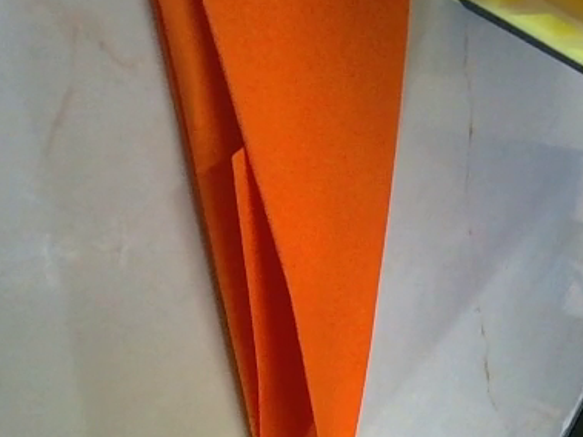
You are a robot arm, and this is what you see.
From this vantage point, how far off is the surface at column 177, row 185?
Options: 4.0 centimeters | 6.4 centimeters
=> 6.4 centimeters
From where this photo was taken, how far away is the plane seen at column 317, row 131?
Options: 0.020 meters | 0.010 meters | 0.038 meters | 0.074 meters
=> 0.074 meters
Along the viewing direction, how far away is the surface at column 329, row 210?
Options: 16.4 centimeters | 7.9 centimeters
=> 7.9 centimeters
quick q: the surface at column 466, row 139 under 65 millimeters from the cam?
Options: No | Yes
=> No
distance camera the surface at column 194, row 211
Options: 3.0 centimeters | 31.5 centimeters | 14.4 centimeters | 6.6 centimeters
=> 6.6 centimeters
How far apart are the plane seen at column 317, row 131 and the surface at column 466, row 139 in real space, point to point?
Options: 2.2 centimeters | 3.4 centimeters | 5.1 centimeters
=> 5.1 centimeters
